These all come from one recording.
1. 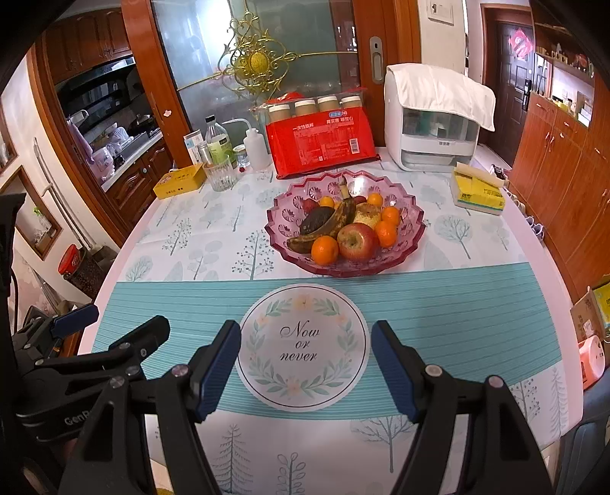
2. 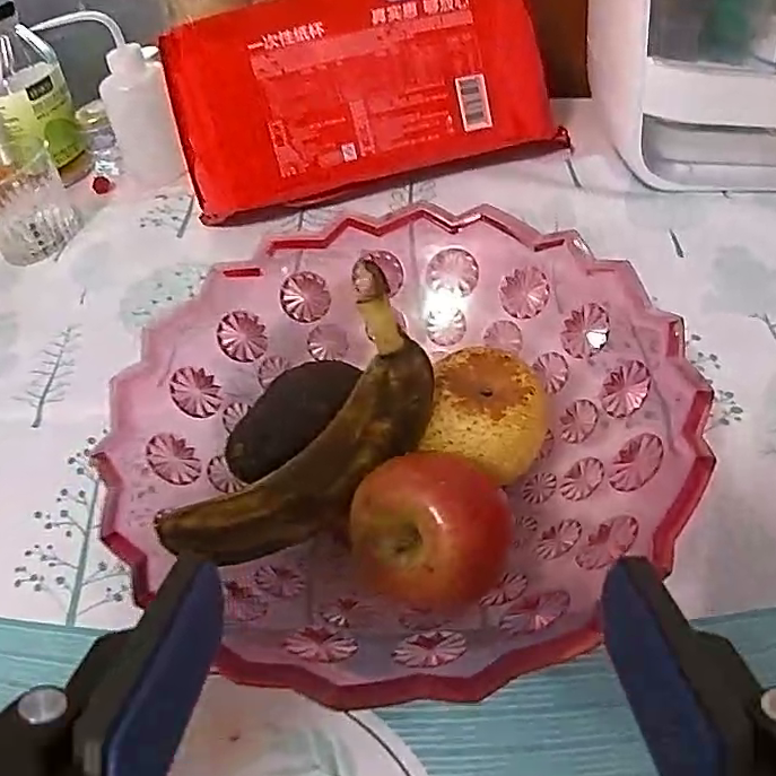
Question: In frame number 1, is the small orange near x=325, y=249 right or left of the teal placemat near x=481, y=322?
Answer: left

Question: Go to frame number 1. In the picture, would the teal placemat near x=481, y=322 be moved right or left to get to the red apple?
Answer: left

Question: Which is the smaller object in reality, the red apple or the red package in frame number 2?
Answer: red apple

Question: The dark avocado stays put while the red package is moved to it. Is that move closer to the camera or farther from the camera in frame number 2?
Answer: closer

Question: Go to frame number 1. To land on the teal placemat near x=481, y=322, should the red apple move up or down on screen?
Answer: down

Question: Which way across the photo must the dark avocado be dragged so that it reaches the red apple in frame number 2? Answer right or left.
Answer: right

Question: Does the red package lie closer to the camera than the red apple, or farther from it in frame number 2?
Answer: farther

